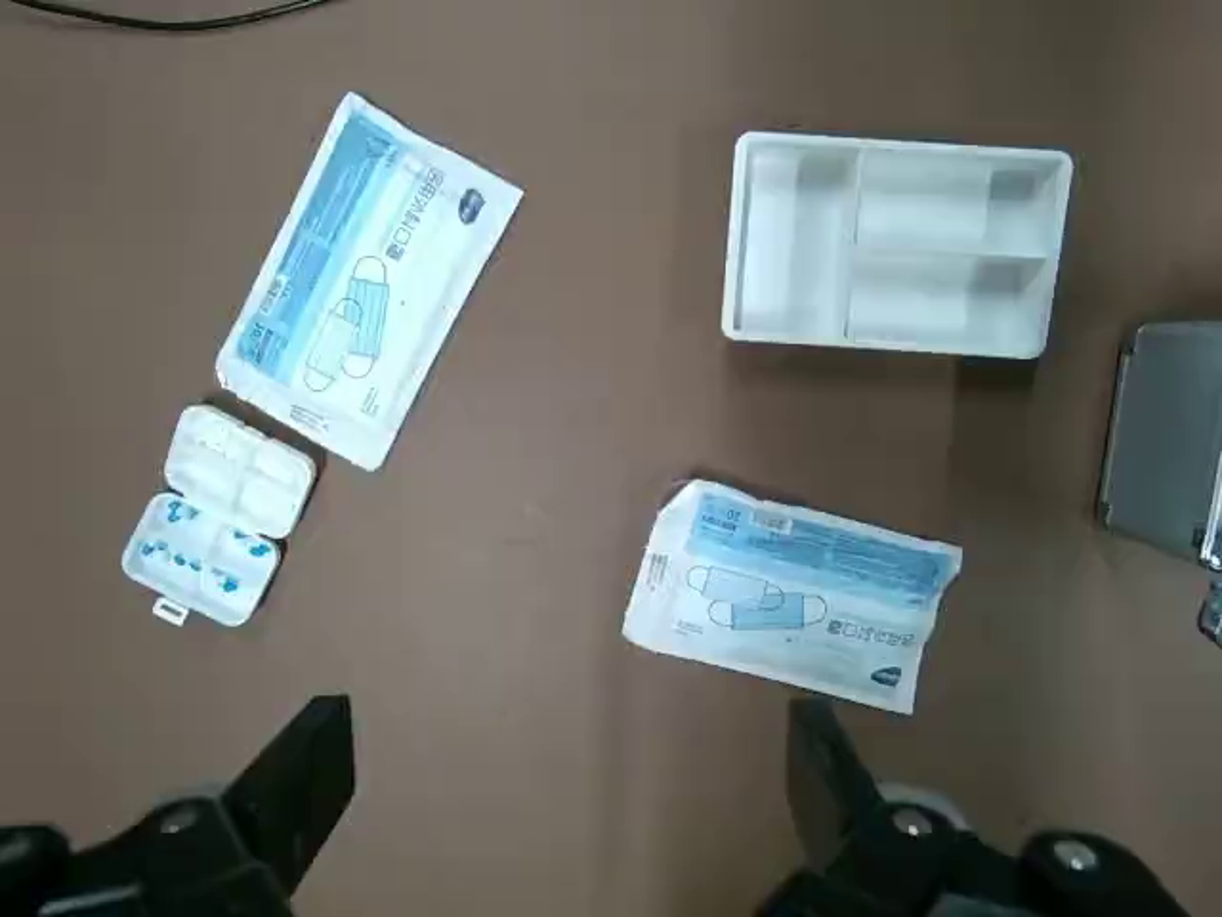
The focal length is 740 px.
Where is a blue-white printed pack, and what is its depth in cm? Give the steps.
Position in the image: (396, 220)
Edges: (287, 423), (434, 144)
Span in the image = √((434 − 287)² + (423 − 144)²) = 315 px
Real span ≈ 24.1 cm
Depth = focal length × real span / span in the image = 740 × 24.1 / 315 = 56.6 cm
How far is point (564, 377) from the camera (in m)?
0.58
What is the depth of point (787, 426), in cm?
57.8
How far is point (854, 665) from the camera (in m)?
0.59
